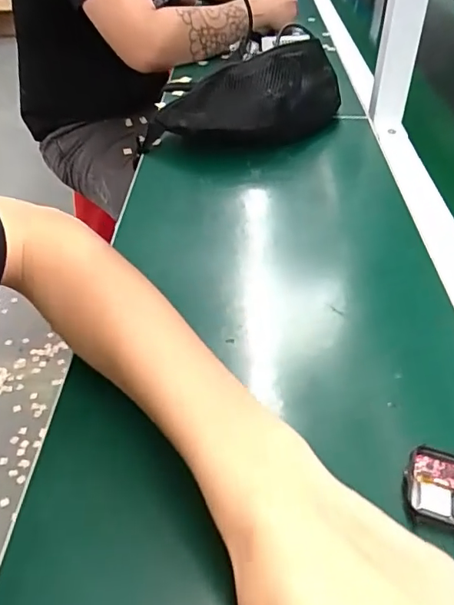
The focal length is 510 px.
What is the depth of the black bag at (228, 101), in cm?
64.7
